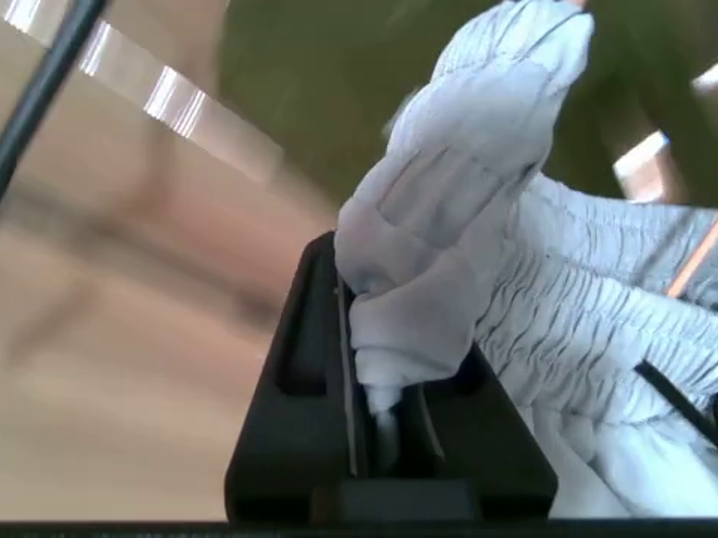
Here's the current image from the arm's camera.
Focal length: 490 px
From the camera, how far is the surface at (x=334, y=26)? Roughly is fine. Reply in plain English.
The z-distance from the camera to the surface at (x=334, y=26) is 18 in.
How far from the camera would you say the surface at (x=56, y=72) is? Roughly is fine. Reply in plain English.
The distance from the camera to the surface at (x=56, y=72) is 14 in.
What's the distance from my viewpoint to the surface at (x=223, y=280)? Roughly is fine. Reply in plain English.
The distance from the camera to the surface at (x=223, y=280) is 29 in.
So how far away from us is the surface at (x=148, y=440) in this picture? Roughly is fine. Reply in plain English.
Seen from the camera, the surface at (x=148, y=440) lies at a depth of 31 in.
